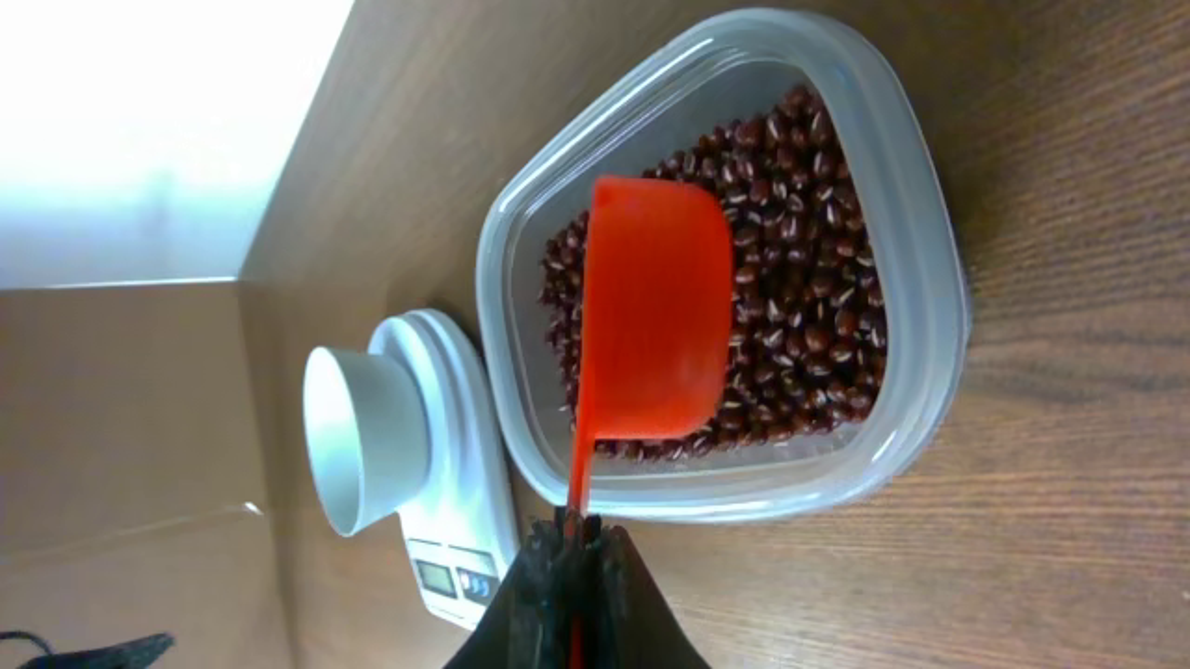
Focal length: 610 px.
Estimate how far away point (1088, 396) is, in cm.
14.9
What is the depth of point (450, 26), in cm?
39.0
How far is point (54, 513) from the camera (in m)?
0.898
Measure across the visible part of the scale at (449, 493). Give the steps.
True span ≈ 21.9 cm
Opposite edges: (378, 328), (442, 617)
Apparent span = sqrt((442 - 378)^2 + (617 - 328)^2) = 296 px
